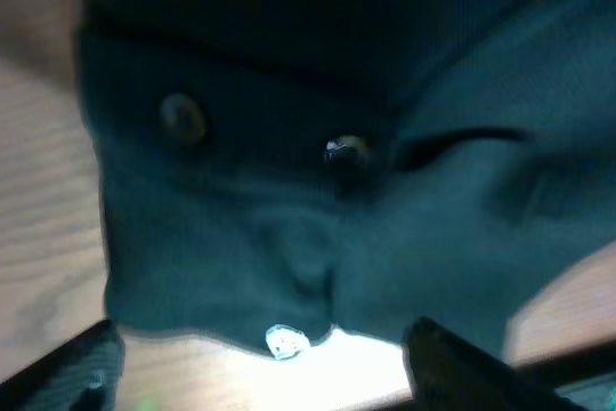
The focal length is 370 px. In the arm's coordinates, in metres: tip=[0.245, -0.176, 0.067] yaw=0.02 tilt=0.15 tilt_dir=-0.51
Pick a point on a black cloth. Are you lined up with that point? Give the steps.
Black cloth: pixel (476, 86)
Where the gripper would land: (248, 250)
Gap right in the picture ≈ 0.081 m
Gap up in the picture ≈ 0.049 m
Picture right, in the arm's axes = (cos(yaw), sin(yaw)) = (cos(0.02), sin(0.02)) = (1.000, 0.020)
Picture up, in the arm's axes = (-sin(yaw), cos(yaw)) = (-0.020, 1.000)
Move = gap right × picture right + gap up × picture up = 0.081 × (1.000, 0.020) + 0.049 × (-0.020, 1.000) = (0.080, 0.051) m
Target = tip + move = (0.245, -0.176) + (0.080, 0.051) = (0.325, -0.125) m
Length of the move = √(0.080² + 0.051²) = 0.095 m
Lined up (within 0.02 m)? 0.095 ≥ 0.02, so no
